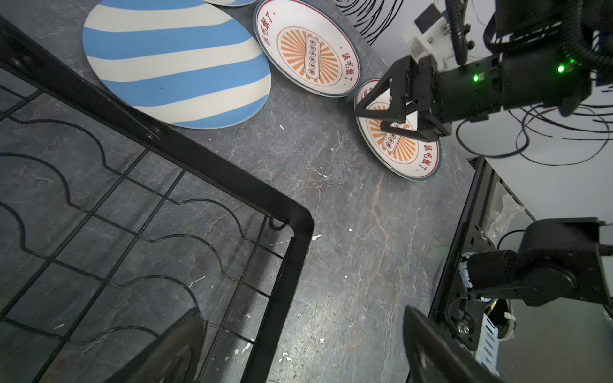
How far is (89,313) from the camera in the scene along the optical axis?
162 millimetres

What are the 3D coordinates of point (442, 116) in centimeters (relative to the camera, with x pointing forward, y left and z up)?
(27.4, -17.7, 9.1)

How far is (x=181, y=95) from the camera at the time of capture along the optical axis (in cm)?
24.5

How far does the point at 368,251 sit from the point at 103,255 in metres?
0.280

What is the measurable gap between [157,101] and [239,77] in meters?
0.107

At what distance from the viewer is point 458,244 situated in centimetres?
36.8

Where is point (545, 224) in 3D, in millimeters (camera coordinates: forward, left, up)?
(277, -313, -38)

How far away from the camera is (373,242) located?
300 mm

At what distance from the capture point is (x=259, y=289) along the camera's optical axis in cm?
21.7

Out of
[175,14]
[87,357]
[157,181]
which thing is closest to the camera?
[87,357]

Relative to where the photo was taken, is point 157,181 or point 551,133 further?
point 551,133

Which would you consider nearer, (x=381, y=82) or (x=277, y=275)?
(x=277, y=275)

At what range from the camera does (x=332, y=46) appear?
41.3cm

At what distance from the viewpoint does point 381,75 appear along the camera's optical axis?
1.507ft

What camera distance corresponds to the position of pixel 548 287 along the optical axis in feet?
0.846

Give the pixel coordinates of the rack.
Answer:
(205, 162)

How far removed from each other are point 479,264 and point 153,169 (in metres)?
0.440

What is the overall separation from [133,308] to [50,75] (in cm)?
18.0
